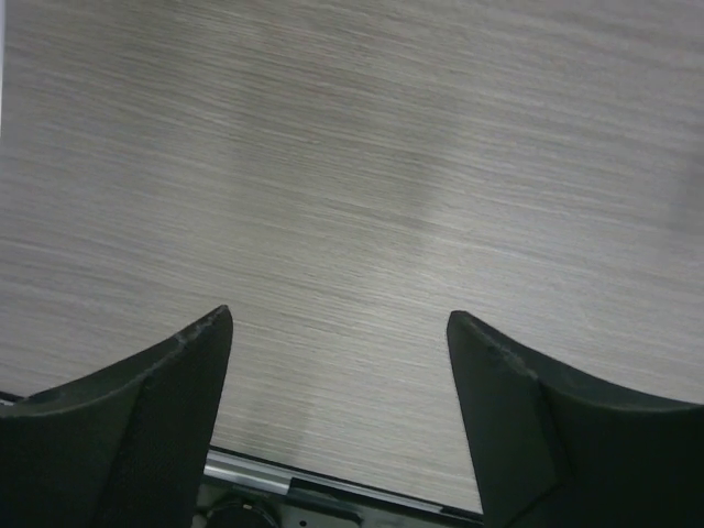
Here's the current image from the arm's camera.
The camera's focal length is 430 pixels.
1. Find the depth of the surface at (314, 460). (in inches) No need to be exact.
15 in or so.
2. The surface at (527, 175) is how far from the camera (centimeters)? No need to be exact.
I'd say 30 cm.
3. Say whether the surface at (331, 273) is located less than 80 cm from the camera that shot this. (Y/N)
Y
